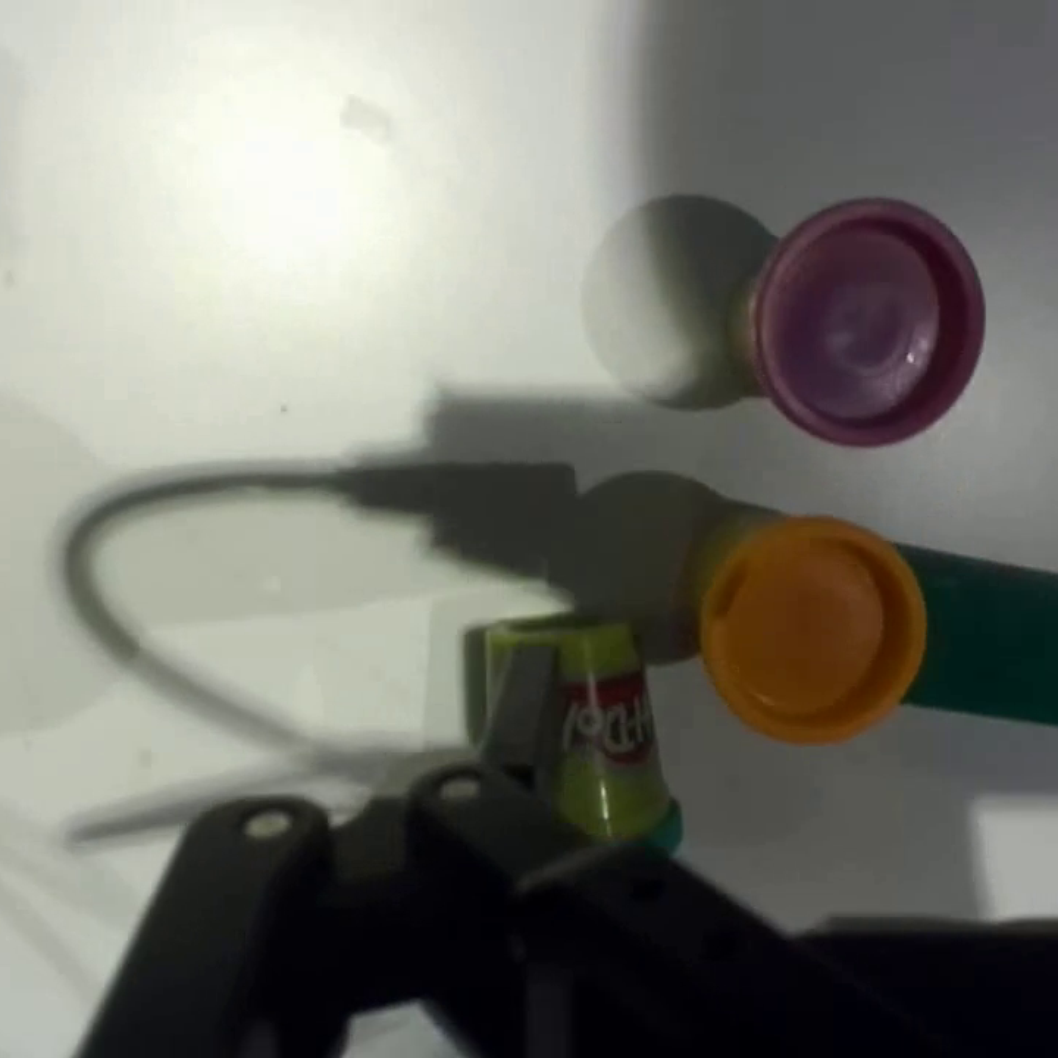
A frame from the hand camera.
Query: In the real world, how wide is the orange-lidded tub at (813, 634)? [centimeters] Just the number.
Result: 5.2
